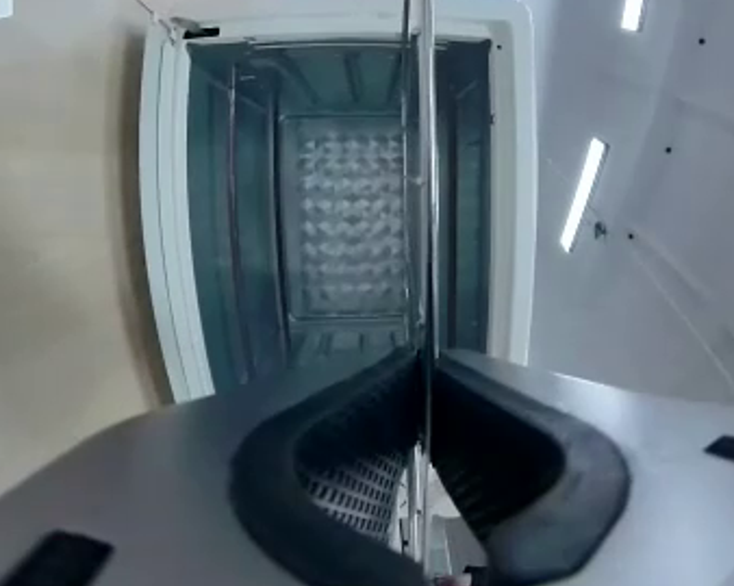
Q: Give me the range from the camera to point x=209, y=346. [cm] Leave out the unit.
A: 25.7
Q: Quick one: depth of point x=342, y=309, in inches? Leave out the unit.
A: 19.6
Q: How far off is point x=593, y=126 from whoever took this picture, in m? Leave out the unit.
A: 2.845
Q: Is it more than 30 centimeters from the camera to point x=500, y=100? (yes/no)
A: no
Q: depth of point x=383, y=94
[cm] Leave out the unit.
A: 30.8
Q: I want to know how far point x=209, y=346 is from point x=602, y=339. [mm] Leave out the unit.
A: 4356
